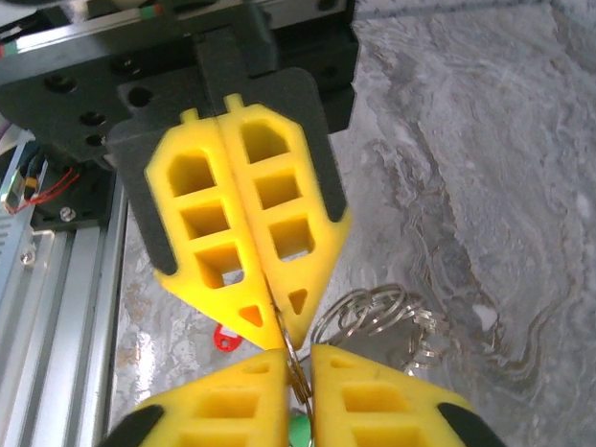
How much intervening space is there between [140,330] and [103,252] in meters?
0.093

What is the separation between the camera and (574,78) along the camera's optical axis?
0.516 metres

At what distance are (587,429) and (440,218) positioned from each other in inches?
7.53

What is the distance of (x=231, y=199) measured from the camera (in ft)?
0.303

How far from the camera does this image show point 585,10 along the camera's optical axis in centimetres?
63.8

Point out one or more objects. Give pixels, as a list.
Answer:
- green-tagged key (300, 435)
- keyring (293, 362)

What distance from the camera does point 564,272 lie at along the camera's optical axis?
0.326m

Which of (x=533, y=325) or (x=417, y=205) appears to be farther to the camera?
(x=417, y=205)

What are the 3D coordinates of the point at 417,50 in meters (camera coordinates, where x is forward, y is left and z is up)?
(0.562, -0.180, 0.262)

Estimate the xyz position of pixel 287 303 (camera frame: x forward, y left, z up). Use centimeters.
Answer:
(9.4, 0.3, -2.0)

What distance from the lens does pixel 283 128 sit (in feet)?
0.306

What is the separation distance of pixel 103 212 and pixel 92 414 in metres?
0.181

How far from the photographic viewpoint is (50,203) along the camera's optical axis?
364mm

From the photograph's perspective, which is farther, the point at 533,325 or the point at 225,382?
the point at 533,325

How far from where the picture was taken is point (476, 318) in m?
0.300

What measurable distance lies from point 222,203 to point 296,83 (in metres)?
0.035

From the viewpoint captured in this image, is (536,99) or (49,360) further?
(536,99)

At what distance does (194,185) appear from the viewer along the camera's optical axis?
0.102m
